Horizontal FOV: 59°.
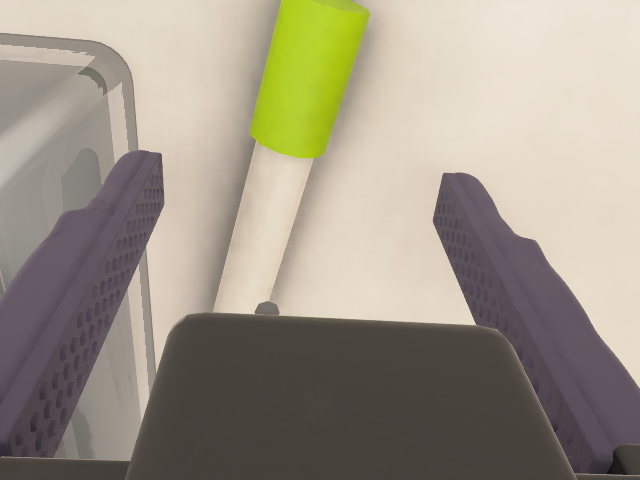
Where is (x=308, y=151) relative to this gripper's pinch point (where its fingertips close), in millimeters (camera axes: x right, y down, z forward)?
(1, -12, 9)

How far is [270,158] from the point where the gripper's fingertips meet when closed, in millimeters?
19

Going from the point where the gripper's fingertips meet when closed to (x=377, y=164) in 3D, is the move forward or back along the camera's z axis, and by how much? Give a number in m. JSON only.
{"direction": "forward", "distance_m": 0.038}

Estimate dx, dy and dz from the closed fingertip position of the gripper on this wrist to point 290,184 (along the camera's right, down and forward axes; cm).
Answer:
(-0.5, -0.3, 1.7)

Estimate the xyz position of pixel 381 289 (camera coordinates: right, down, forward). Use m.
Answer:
(0.026, 0.021, 0.235)

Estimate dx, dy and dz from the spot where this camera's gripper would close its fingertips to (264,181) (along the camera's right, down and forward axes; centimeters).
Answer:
(-1.3, -0.4, 1.6)

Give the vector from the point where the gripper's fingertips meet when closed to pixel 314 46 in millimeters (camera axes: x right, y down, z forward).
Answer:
(4, -39, -10)

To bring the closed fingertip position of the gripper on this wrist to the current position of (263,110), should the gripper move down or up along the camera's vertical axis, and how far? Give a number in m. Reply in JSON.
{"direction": "up", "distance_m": 0.024}

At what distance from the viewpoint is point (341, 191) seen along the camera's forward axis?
211 mm

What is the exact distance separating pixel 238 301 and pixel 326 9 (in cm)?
10.7

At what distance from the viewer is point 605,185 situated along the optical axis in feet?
0.70

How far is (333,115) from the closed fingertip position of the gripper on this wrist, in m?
0.03

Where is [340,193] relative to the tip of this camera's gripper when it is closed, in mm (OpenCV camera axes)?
(13, -2, 43)

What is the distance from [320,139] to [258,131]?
1.9 centimetres

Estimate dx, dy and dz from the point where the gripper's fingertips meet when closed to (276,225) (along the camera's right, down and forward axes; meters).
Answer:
(-0.010, 0.011, 0.025)

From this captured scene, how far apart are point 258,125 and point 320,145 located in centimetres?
2.0

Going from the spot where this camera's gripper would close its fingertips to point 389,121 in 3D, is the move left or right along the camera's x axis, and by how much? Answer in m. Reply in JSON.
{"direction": "right", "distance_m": 0.029}

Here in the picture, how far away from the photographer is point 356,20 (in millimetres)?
158

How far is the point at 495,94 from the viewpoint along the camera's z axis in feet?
0.64

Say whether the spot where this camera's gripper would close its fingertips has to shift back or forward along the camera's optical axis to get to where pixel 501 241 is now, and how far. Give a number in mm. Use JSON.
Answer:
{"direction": "back", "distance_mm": 37}
